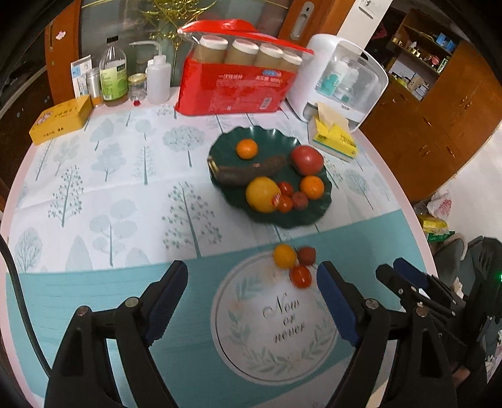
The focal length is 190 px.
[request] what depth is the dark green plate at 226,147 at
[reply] 349 millimetres
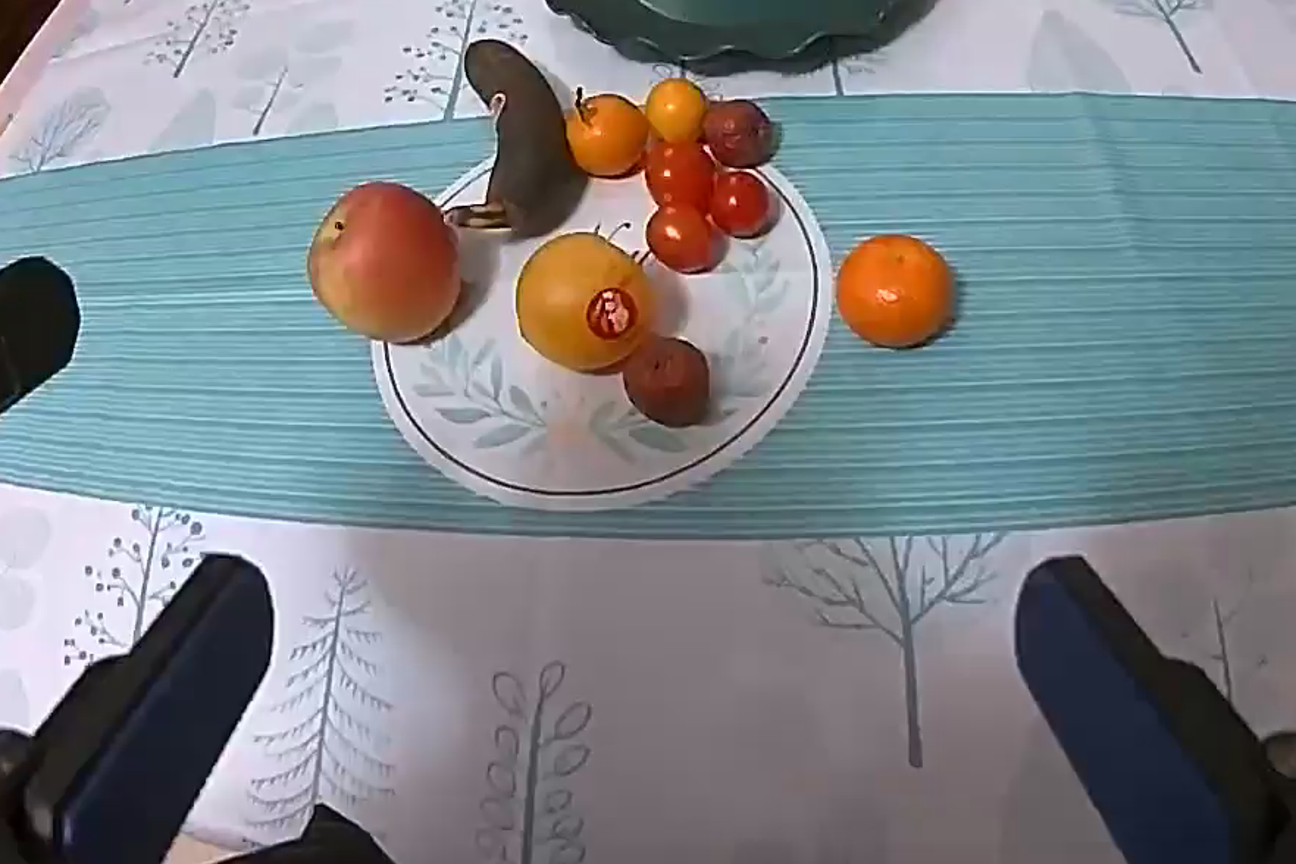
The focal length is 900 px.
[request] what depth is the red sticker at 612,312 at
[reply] 340 millimetres
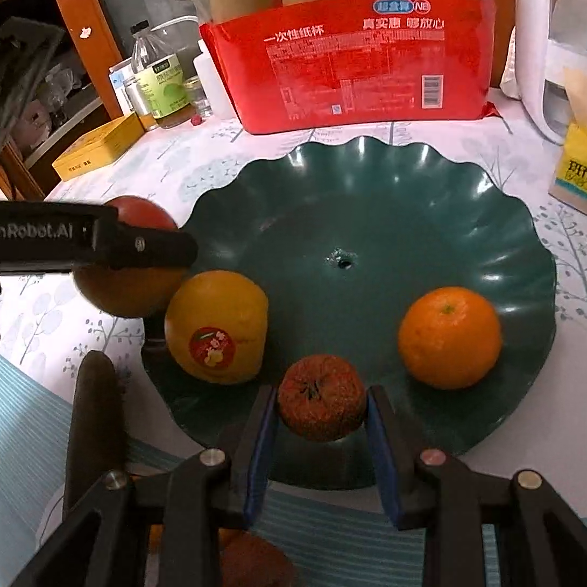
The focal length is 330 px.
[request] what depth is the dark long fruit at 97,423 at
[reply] 142 millimetres
